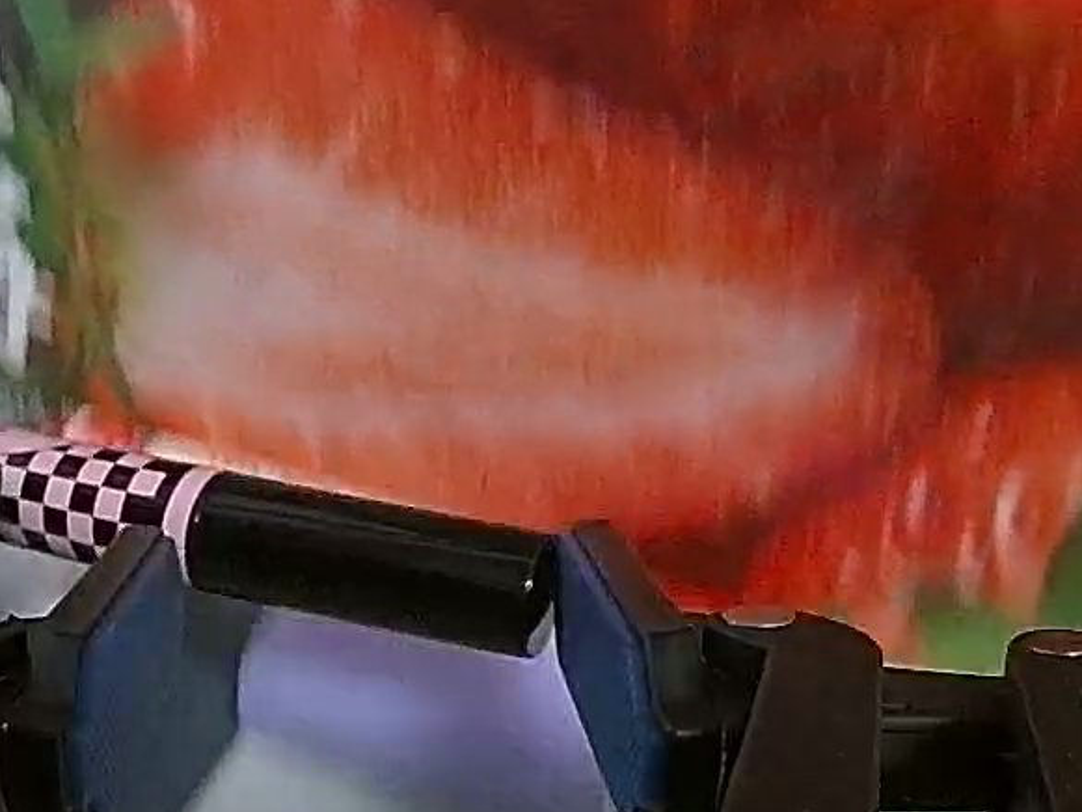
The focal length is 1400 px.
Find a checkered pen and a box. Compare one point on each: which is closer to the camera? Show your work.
Checkered pen: at (269, 542), depth ≈ 14.8 cm
Box: at (827, 148), depth ≈ 18.3 cm
Compare the depths: 14.8 < 18.3
Closer: checkered pen
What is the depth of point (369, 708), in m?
0.23
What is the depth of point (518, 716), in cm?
22.2
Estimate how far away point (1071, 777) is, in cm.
6.6
